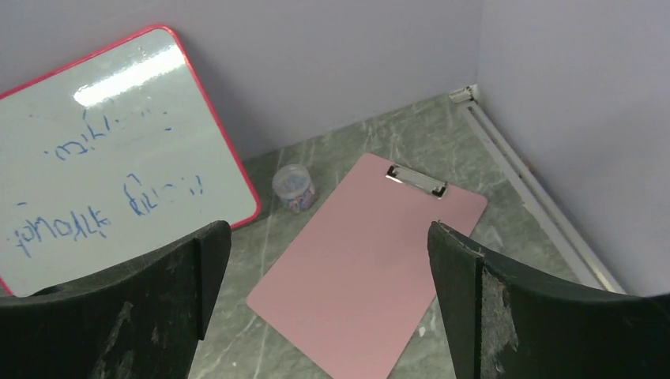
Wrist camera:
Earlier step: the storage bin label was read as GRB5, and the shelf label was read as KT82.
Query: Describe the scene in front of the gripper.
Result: Several objects rest on a greenish-grey, stone-patterned surface with plain pale walls behind and to the right. A pink clipboard lies flat, with a small round container near it and a red-edged whiteboard with handwriting on the left. Two dark gripper fingers reach in from the bottom corners.
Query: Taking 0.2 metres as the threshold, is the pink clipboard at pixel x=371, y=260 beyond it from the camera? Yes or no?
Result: Yes
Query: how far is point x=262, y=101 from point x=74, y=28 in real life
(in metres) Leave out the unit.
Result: 0.261
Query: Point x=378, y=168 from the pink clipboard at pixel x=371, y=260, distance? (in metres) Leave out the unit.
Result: 0.163
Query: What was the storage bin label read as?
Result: The storage bin label was read as GRB5.
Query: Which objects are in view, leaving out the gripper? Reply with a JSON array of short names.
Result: ["pink clipboard", "whiteboard with red edge", "small round container"]
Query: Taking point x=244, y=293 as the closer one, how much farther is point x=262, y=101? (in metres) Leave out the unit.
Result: 0.084
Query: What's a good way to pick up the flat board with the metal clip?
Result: Grip it by an edge.
